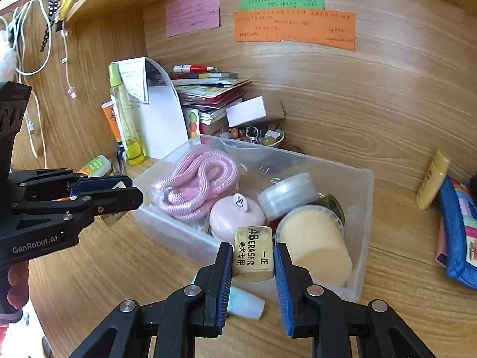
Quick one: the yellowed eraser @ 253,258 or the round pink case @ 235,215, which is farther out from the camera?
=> round pink case
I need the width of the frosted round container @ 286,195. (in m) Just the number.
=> 0.030
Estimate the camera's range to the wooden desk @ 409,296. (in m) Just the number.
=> 0.174
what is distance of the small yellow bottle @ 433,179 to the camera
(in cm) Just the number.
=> 23.3
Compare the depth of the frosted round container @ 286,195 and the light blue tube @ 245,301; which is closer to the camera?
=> light blue tube
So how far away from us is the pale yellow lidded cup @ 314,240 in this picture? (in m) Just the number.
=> 0.153
